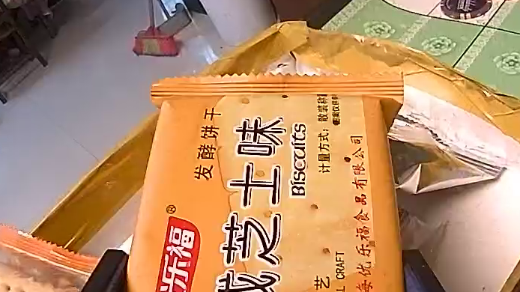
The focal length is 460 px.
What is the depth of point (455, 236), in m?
0.179
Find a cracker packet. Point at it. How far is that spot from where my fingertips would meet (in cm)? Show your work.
Where the fingertips would meet: pixel (263, 264), depth ~ 12.9 cm
Cracker packet: pixel (267, 254), depth ~ 10.8 cm
Ahead = object depth - fingertip depth = 10.8 - 12.9 = -2.1 cm
Right of the fingertips ~ 0.1 cm
Down from the fingertips ~ -0.8 cm
Straight-line distance = sqrt(ahead**2 + right**2 + down**2) = sqrt((-2.1)**2 + 0.1**2 + (-0.8)**2) = 2.2 cm
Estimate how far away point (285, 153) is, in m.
0.125
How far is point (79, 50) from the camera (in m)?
2.777
